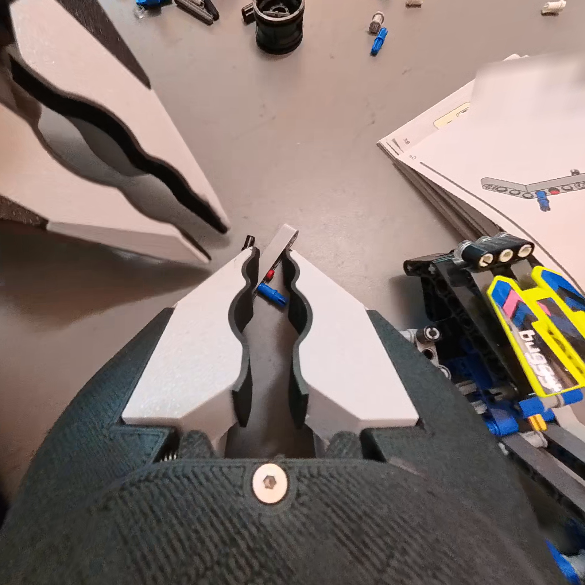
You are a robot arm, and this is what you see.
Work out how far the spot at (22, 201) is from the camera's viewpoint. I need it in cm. Looks like 8.6 centimeters.
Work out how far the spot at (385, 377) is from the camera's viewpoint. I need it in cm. Looks like 7.5 centimeters.
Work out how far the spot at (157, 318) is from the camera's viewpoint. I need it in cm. Looks like 8.8 centimeters.
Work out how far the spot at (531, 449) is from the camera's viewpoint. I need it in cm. Looks like 12.0 centimeters.
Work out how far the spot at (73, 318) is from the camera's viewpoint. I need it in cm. Looks like 14.6 centimeters.
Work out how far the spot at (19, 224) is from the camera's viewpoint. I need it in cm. Looks like 15.4 centimeters.
